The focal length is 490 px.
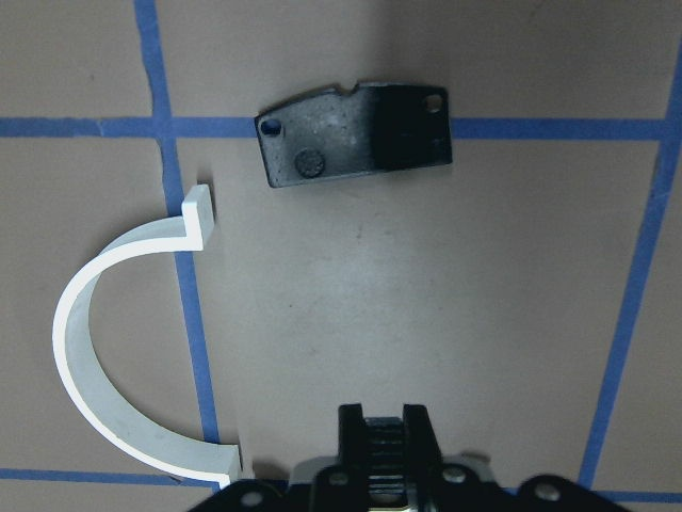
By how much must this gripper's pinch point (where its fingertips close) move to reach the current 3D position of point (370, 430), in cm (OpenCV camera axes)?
(-0.5, -0.7, -1.4)

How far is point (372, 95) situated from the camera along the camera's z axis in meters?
0.219

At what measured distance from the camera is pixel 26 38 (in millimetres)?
224

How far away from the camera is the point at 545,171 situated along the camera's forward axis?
240 mm

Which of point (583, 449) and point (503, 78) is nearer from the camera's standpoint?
point (503, 78)

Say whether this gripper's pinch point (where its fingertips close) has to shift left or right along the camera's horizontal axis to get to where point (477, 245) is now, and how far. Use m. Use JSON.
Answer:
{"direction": "right", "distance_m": 0.057}

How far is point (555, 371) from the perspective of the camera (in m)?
0.287

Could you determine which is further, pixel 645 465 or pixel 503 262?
pixel 645 465

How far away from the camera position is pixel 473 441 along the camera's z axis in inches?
12.22

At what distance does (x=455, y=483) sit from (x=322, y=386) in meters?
0.193

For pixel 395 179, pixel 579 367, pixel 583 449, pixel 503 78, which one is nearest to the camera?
pixel 503 78

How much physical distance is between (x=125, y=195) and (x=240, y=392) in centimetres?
13.3

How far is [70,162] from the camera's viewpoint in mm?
247

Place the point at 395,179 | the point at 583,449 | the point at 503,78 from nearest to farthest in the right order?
1. the point at 503,78
2. the point at 395,179
3. the point at 583,449

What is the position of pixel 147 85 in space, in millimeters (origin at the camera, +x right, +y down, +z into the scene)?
(-92, -80, 231)

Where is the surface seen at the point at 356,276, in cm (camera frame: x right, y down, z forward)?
(0.7, 1.0, 26.7)

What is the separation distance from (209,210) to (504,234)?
0.493 ft

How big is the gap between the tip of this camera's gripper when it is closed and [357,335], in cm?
12.2

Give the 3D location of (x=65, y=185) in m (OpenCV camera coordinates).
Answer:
(-0.142, -0.037, 0.252)

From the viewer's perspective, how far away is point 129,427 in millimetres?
298

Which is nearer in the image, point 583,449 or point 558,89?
point 558,89

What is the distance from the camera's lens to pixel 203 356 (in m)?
0.292

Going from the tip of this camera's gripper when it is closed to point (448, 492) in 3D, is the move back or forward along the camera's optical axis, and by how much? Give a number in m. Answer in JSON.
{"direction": "back", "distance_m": 0.053}

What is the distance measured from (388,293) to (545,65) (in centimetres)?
13.4

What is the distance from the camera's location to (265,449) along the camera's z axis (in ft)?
1.050

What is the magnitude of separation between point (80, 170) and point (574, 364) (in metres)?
0.288

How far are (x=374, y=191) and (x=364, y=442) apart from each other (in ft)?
0.466
